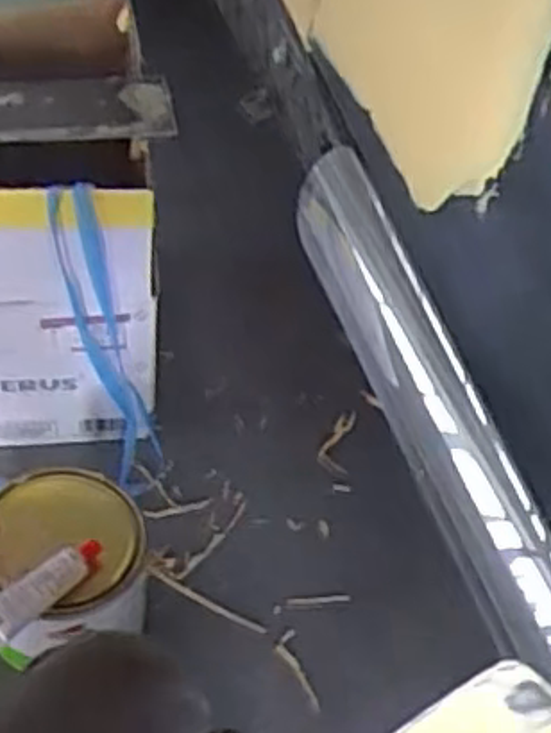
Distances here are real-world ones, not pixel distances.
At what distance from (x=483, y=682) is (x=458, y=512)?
384 millimetres

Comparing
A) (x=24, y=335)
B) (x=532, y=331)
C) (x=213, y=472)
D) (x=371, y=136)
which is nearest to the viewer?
(x=532, y=331)

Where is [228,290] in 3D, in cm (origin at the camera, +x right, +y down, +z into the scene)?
(-6.9, -10.8, 150.2)

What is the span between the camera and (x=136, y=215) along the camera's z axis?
0.949 m

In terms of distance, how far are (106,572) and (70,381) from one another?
0.246 metres

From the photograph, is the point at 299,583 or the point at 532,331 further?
the point at 299,583

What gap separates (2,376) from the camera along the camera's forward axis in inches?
42.53

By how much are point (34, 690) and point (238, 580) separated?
540 millimetres

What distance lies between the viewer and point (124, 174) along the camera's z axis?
3.237 feet

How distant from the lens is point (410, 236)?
0.629 m

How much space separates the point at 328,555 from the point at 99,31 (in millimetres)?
611

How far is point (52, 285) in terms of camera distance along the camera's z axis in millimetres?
990

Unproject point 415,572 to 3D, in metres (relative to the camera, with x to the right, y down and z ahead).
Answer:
(0.146, 0.216, 1.071)

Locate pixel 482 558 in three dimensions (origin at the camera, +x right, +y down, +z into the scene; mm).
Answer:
(140, 131, 700)

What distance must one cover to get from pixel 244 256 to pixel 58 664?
942 millimetres

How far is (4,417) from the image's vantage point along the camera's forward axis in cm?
112.9

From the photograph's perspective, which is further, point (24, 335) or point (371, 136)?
point (24, 335)

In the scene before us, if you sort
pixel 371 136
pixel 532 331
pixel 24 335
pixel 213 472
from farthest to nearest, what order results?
pixel 213 472, pixel 24 335, pixel 371 136, pixel 532 331

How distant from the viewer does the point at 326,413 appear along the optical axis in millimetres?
1255

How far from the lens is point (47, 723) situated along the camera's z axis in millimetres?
551

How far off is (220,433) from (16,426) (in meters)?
0.241

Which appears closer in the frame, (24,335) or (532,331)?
(532,331)

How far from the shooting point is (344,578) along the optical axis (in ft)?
3.563
